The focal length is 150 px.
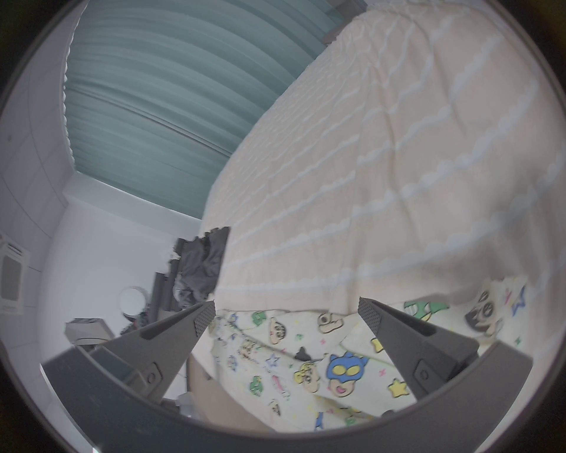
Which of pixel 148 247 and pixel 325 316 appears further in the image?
pixel 148 247

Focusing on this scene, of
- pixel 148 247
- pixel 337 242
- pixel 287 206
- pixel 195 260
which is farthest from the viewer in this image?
pixel 148 247

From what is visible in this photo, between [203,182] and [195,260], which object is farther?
[203,182]

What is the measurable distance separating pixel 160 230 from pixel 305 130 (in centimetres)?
271.3

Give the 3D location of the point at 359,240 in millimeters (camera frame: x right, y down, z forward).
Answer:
(93, 16, 175)

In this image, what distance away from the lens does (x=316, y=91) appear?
430 millimetres

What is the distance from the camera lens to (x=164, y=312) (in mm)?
1763

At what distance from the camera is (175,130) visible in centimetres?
119.2

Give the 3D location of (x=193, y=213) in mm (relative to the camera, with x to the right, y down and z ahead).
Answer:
(-1586, -236, 2460)

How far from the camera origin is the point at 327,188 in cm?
26.0

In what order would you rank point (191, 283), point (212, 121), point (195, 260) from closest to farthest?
1. point (191, 283)
2. point (195, 260)
3. point (212, 121)

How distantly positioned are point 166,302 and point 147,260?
0.75 m

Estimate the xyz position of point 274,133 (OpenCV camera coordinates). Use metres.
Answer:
(-0.034, -0.392, 0.584)

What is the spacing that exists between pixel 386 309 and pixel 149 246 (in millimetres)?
2956

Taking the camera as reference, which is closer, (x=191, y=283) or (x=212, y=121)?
(x=191, y=283)

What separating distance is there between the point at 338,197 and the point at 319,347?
0.727ft

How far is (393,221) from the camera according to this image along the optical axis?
0.496 feet

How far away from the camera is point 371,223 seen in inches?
6.67

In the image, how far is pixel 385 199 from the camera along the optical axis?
167mm

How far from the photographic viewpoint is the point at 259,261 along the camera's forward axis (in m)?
0.35

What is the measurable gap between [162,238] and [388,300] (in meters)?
2.93

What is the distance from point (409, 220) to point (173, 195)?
264.8 centimetres

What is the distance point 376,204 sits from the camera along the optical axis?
6.80 inches
